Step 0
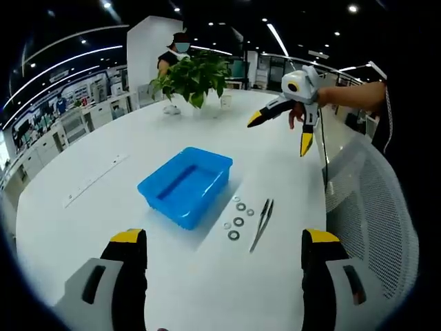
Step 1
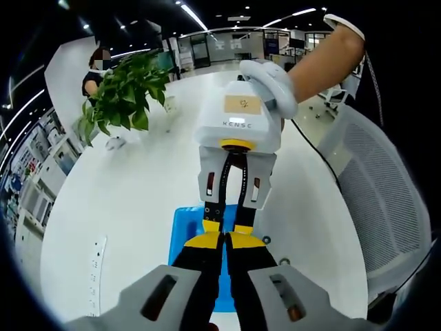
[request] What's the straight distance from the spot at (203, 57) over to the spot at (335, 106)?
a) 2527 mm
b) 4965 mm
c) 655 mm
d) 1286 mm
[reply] b
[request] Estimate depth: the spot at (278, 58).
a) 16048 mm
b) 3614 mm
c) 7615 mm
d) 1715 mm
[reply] b
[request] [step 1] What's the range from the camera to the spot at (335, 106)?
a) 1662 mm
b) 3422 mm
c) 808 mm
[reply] a
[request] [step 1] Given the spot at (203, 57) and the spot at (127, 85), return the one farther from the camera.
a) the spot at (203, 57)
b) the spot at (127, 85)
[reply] a
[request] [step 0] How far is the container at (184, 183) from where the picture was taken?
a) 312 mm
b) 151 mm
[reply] a
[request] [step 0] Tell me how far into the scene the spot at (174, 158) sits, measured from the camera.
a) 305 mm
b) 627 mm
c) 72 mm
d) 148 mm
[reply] a
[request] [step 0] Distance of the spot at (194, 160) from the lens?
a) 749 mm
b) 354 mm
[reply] b
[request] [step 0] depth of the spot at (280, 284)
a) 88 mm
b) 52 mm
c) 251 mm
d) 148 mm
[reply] d
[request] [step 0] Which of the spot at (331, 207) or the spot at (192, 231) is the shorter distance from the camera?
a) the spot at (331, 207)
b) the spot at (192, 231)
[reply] b
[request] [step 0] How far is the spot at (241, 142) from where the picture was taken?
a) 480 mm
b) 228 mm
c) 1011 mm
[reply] a
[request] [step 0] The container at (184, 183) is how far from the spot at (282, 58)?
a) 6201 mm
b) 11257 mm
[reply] a
